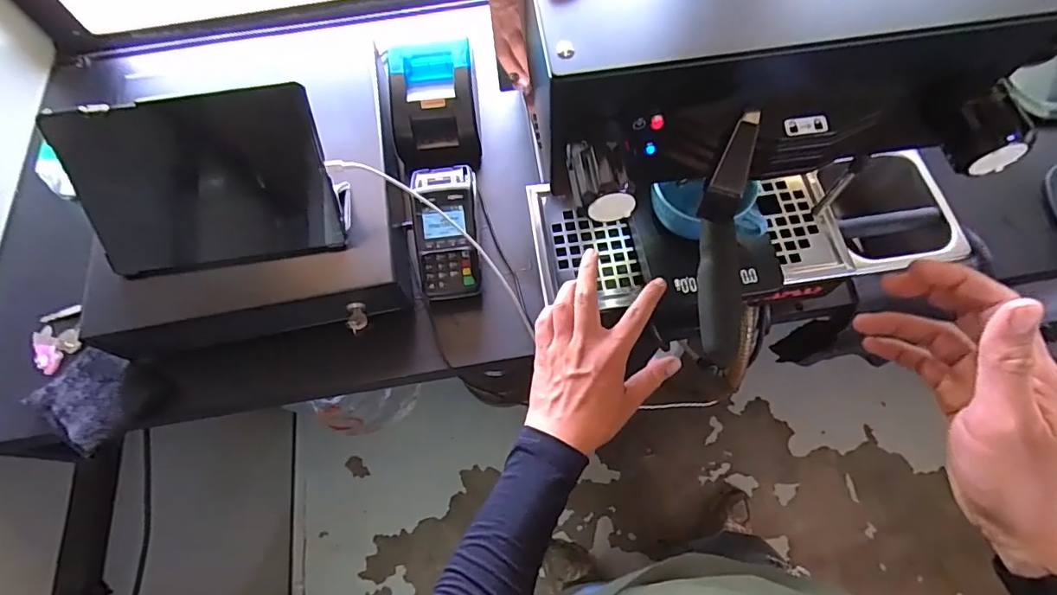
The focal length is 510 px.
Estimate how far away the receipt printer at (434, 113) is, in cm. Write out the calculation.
Opposite edges: (428, 42), (440, 167)
True span ≈ 17.0 cm
Apparent span = √((440 − 428)² + (167 − 42)²) = 126 px
Distance from the camera = focal length × true span ÷ apparent span = 510 × 17.0 ÷ 126 = 68.8 cm
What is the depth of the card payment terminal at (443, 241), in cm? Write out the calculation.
Opposite edges: (441, 167), (453, 299)
True span ≈ 16.0 cm
Apparent span = √((453 − 441)² + (299 − 167)²) = 133 px
Distance from the camera = focal length × true span ÷ apparent span = 510 × 16.0 ÷ 133 = 61.4 cm
